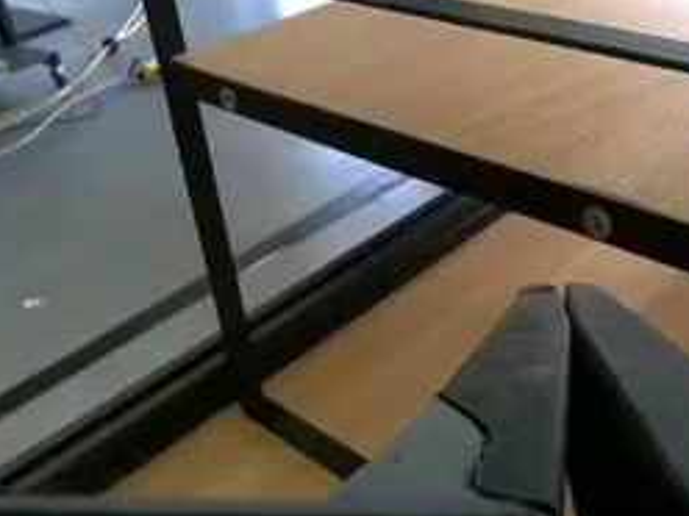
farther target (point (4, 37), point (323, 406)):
Point (4, 37)
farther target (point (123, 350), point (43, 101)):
Point (43, 101)
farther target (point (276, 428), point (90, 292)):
Point (90, 292)
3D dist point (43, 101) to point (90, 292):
1.2 m
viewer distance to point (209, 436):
0.3 m
